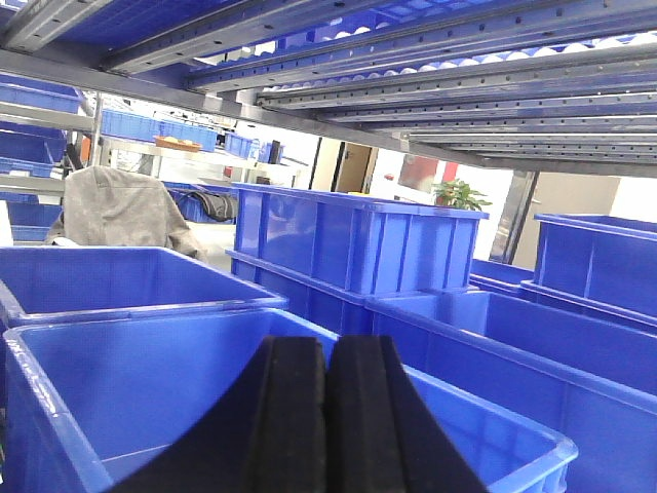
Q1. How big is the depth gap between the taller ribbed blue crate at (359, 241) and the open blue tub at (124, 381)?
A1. 29.0 cm

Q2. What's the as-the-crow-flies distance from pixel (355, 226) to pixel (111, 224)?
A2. 135.2 cm

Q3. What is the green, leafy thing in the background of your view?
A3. A plant

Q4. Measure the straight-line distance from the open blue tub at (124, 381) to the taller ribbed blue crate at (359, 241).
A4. 42.4 cm

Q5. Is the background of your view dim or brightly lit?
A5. Brightly lit

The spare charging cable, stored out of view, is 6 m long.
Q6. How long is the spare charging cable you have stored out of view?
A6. 6 m

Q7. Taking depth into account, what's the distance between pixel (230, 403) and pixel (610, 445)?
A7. 56.3 cm

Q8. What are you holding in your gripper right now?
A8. I don't see anything held in my gripper.

